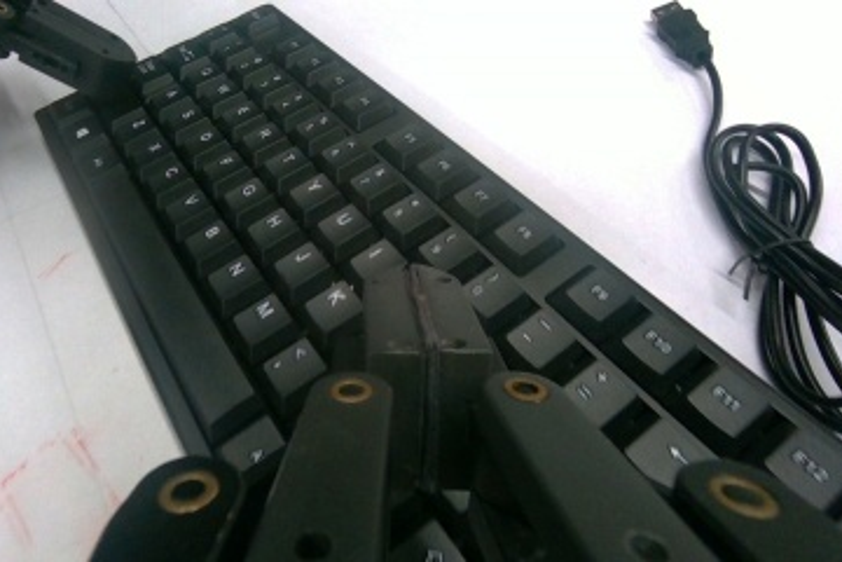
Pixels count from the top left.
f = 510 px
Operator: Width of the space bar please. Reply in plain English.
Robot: Edge to edge, the space bar spans 0.015 m.
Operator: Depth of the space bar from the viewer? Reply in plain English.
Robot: From where the picture was taken, the space bar is about 0.134 m away.
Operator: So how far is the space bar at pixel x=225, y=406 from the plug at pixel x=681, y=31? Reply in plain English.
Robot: The distance from the space bar at pixel x=225, y=406 to the plug at pixel x=681, y=31 is 0.255 m.
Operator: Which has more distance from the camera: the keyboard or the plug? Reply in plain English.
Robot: Depth comparison of the plug and the keyboard: the farther is the plug.
